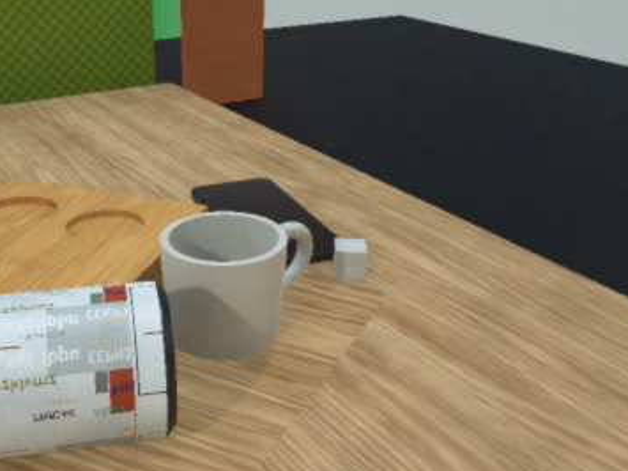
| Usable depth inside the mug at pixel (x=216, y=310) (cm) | 5.6 |
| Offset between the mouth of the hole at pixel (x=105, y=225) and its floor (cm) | 0.5 |
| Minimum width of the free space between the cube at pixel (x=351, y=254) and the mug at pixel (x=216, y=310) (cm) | 3.0 |
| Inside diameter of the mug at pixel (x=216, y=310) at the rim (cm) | 6.4 |
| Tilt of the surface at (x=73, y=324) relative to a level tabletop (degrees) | 27 |
